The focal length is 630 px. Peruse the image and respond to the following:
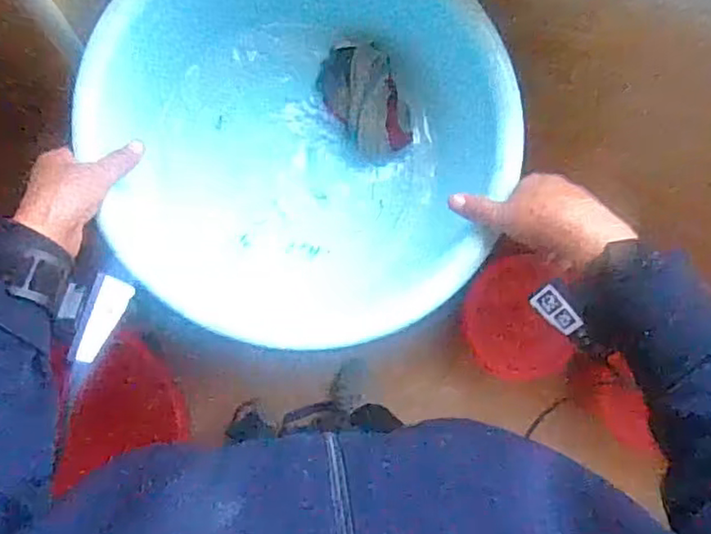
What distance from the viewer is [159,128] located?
2.042 ft

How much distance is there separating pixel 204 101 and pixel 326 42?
0.141 m

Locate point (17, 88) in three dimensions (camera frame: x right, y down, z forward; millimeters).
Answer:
(-355, -188, 658)

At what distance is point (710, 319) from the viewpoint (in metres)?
0.403

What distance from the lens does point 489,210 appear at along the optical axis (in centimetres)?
52.9

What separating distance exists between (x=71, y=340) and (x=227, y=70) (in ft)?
1.086

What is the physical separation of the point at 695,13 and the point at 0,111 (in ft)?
2.238

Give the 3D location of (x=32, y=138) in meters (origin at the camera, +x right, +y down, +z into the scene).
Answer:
(-0.358, -0.143, 0.694)

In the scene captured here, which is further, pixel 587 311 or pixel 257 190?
pixel 257 190

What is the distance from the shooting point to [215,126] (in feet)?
2.125

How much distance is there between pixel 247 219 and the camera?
657 mm

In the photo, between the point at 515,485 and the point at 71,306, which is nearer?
the point at 515,485

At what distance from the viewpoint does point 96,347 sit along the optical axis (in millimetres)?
438

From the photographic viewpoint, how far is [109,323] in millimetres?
450

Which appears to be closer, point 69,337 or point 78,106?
point 69,337

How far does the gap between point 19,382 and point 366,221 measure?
373 millimetres

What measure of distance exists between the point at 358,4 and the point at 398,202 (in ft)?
0.662

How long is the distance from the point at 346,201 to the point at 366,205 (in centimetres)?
2.1

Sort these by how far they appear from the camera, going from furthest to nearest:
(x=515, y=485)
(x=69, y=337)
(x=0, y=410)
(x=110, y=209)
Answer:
(x=110, y=209), (x=69, y=337), (x=0, y=410), (x=515, y=485)

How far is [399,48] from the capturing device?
2.081 feet

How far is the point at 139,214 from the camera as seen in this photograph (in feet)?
2.042

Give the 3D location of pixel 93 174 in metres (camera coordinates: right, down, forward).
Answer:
(-0.200, -0.071, 0.478)

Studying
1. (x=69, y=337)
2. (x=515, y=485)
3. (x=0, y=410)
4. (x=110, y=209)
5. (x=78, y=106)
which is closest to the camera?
(x=515, y=485)
